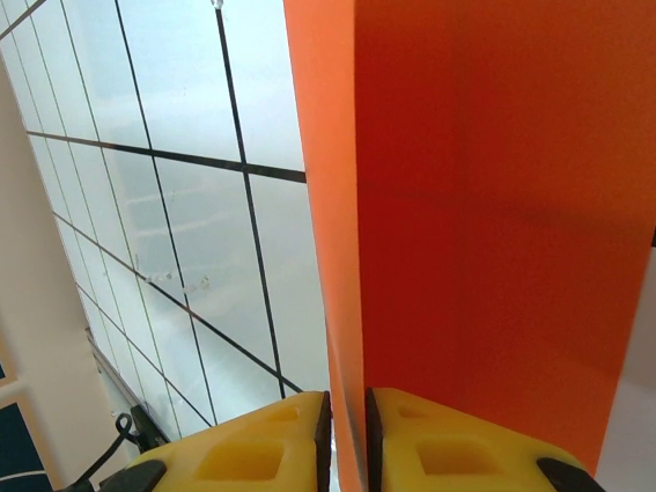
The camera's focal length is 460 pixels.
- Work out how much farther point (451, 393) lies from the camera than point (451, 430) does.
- 2.3 inches
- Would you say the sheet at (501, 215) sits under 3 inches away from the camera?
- No
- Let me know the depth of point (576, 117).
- 3.2 inches
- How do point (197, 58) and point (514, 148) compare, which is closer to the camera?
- Point (514, 148)
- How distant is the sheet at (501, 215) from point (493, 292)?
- 0.8 inches
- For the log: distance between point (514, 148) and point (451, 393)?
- 2.8 inches
